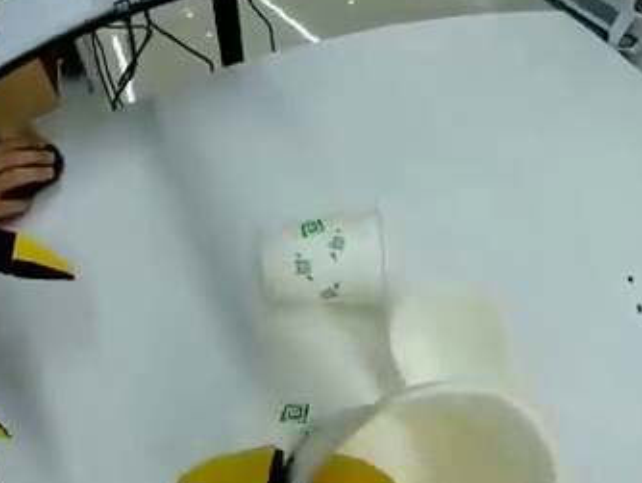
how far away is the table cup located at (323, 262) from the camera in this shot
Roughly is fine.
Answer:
27 centimetres
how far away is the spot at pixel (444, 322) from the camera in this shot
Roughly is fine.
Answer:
22 centimetres
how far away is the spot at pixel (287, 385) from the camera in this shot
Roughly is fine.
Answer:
27 centimetres
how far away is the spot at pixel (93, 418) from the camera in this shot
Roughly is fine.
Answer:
24 centimetres
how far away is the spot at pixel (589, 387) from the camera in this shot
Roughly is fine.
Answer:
28 centimetres
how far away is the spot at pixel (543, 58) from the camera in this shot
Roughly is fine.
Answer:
56 centimetres
